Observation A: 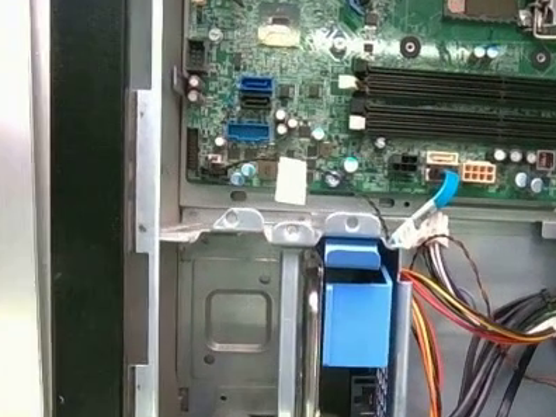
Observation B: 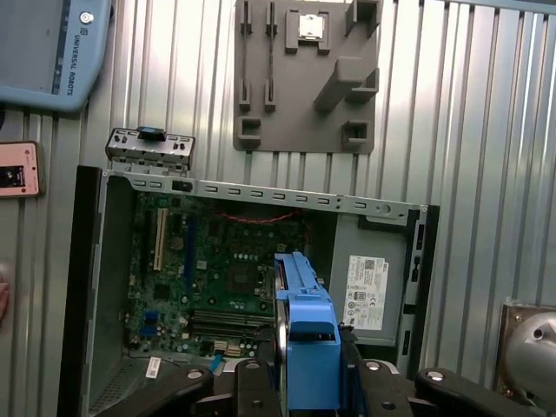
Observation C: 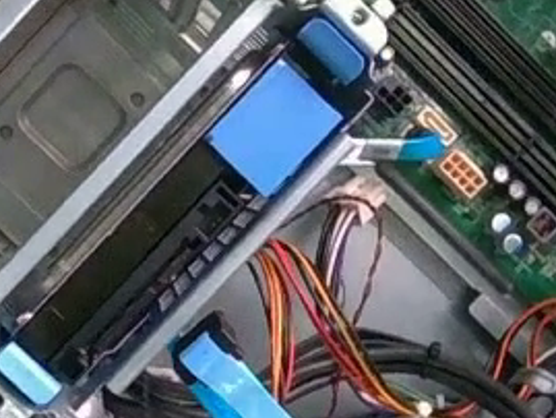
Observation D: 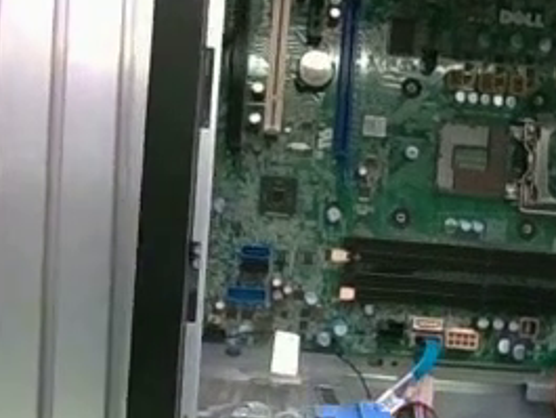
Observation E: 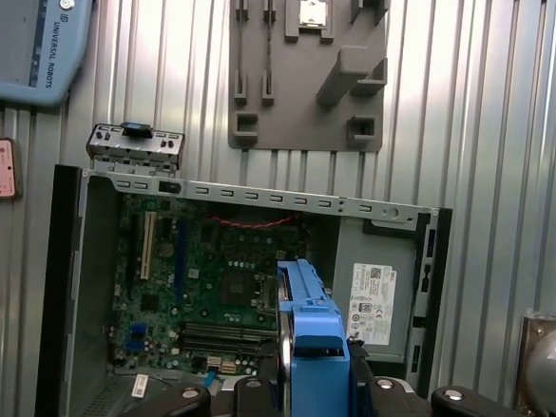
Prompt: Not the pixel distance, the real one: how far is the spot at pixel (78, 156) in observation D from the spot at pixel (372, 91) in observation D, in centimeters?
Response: 17.5 cm

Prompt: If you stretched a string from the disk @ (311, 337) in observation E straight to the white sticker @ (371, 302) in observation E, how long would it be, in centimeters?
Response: 24.3 cm

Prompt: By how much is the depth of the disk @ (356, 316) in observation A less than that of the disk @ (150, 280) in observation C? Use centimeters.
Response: 2.8 cm

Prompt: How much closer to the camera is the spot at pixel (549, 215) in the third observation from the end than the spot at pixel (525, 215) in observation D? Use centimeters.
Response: 12.4 cm

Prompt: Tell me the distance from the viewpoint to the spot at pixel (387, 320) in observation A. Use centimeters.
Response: 17.0 cm

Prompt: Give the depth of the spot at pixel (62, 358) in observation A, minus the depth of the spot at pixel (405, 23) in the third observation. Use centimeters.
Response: -18.7 cm

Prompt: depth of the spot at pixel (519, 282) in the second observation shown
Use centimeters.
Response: 53.5 cm

